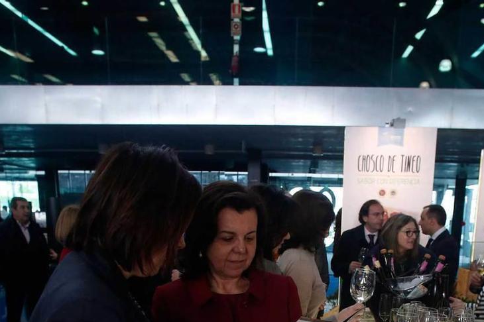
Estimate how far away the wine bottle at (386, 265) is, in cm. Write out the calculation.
Endpoints: (385, 248), (387, 278)
Actual size ≈ 22.9 cm
Size in the image = sqrt((387 - 385)^2 + (278 - 248)^2) = 30 px
Focal length ≈ 290 px
Distance = focal length * actual size / size in the image = 290 * 22.9 / 30 = 221.4 cm
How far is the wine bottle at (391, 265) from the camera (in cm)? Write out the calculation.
Endpoints: (388, 248), (392, 278)
Actual size ≈ 23.7 cm
Size in the image = sqrt((392 - 388)^2 + (278 - 248)^2) = 30 px
Distance = focal length * actual size / size in the image = 290 * 23.7 / 30 = 229.1 cm
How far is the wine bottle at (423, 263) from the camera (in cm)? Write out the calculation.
Endpoints: (428, 253), (417, 274)
Actual size ≈ 19.0 cm
Size in the image = sqrt((428 - 417)^2 + (274 - 253)^2) = 24 px
Distance = focal length * actual size / size in the image = 290 * 19.0 / 24 = 229.6 cm
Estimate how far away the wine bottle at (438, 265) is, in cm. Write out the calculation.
Endpoints: (443, 255), (435, 273)
Actual size ≈ 13.7 cm
Size in the image = sqrt((443 - 435)^2 + (273 - 255)^2) = 20 px
Distance = focal length * actual size / size in the image = 290 * 13.7 / 20 = 198.7 cm
